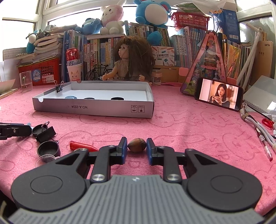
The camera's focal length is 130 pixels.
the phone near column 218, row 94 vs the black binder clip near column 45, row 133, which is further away The phone.
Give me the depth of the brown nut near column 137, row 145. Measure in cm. 14.4 centimeters.
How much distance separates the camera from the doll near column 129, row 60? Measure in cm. 50.4 centimeters.
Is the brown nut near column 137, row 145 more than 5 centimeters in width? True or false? False.
